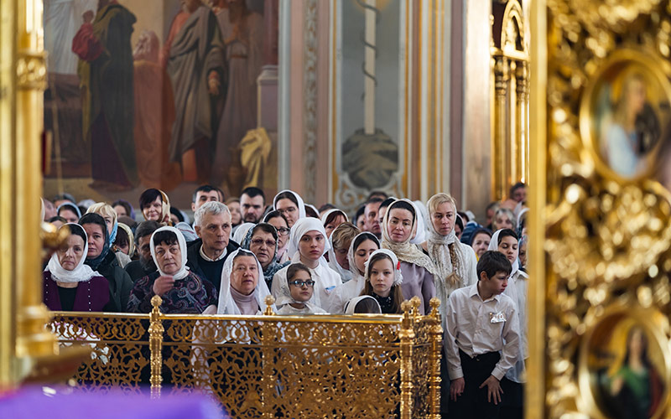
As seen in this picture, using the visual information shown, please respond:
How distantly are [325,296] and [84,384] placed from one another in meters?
1.85

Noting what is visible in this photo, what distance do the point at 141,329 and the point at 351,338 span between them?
1279 millimetres

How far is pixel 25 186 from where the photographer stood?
4.61 meters

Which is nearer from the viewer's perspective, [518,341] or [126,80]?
[518,341]

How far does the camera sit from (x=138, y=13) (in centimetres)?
2554

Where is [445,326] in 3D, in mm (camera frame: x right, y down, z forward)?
(681, 722, 11980)

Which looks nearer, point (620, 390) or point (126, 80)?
point (620, 390)

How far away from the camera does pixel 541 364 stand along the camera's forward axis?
4.43 m

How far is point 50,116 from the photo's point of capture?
25223 millimetres

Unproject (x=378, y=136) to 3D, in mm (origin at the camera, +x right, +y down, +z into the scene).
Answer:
(504, -856, 22630)

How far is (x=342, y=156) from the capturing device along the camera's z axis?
22834mm

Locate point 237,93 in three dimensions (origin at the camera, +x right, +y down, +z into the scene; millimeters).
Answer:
(-1245, -1480, 24721)

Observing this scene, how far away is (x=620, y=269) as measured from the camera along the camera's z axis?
4415 mm

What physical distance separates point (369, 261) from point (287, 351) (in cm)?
118

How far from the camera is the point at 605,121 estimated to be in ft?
14.6

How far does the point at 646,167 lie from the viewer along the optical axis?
4351 millimetres

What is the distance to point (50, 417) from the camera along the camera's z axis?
12.1 ft

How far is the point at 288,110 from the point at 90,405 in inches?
780

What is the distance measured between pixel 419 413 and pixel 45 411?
6883mm

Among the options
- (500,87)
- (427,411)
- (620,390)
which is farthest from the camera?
(500,87)

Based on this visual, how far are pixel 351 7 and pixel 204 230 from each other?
34.4ft

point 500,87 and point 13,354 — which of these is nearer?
point 13,354

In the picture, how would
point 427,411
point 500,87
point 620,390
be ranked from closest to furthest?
point 620,390 → point 427,411 → point 500,87
